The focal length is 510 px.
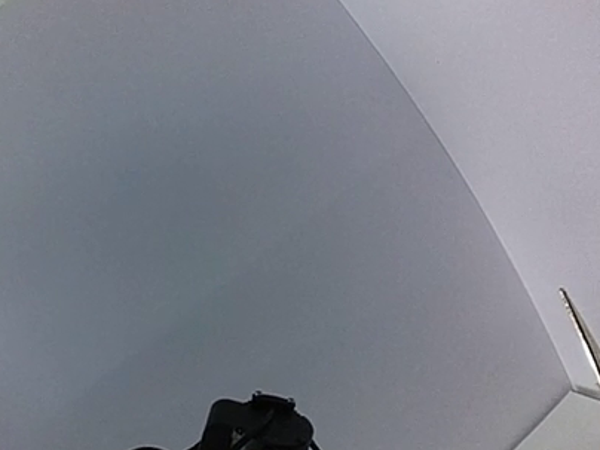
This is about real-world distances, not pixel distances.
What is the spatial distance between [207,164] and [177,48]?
0.158m

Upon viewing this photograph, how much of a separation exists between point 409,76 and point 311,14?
0.518 feet

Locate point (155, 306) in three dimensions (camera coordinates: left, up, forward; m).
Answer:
(0.173, -0.097, 0.589)

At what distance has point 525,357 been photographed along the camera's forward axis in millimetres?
726

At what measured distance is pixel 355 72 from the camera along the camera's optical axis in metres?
0.679

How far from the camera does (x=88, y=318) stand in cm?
56.6

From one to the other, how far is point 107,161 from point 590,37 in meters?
0.540

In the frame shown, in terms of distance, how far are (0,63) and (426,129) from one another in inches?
22.79

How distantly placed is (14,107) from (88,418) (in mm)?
400

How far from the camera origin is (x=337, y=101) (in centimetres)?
66.8

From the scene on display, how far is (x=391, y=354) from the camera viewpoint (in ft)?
2.181

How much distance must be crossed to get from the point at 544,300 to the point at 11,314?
0.738m

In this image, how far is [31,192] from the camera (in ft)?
1.830

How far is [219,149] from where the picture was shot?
2.041 feet

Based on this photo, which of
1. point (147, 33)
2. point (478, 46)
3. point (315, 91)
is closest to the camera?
point (478, 46)

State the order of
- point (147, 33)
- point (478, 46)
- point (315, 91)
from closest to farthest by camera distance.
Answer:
point (478, 46) < point (147, 33) < point (315, 91)

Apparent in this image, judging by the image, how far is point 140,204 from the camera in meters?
0.592

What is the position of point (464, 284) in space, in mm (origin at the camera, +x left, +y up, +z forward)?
(-235, -81, 701)

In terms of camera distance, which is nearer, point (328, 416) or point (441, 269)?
point (328, 416)

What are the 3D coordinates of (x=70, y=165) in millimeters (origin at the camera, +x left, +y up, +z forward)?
(275, 76, 572)

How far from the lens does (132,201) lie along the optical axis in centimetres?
59.0
